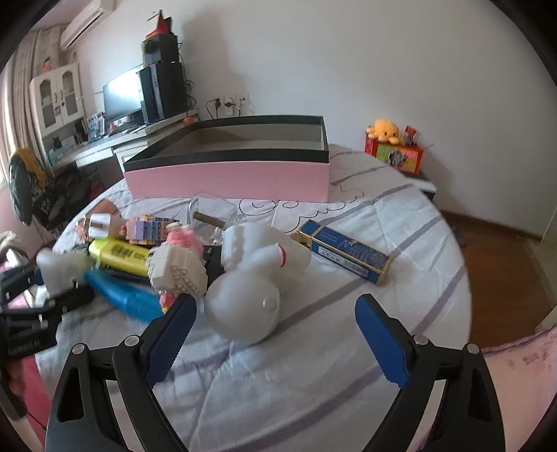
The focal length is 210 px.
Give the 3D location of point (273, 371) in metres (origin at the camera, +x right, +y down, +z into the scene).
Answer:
(0.000, 0.072, 0.101)

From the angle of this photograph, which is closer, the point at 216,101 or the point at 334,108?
the point at 334,108

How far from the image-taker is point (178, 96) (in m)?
1.004

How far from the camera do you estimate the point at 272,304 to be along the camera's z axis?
4.14 inches

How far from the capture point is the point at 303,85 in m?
0.999

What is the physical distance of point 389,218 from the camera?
19.7cm

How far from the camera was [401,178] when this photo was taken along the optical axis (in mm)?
269

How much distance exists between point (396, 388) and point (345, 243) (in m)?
0.110

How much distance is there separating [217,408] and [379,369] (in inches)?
3.57

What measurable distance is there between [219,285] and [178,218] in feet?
0.476

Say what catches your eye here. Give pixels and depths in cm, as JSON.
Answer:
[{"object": "pink-white brick toy", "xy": [178, 264], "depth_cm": 10.6}, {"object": "monitor", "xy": [122, 97], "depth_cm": 101.2}, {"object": "blue-and-gold flat box", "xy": [345, 252], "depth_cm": 15.1}, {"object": "white round figurine", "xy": [254, 289], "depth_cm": 10.4}]

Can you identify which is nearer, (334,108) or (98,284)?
(98,284)

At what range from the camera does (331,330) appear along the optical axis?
118 mm

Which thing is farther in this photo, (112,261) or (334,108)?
(334,108)

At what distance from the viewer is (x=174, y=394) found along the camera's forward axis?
0.288ft

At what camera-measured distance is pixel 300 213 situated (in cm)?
21.2

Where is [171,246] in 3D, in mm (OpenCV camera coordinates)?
(-57, 4, 110)

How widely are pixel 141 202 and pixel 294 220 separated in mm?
214
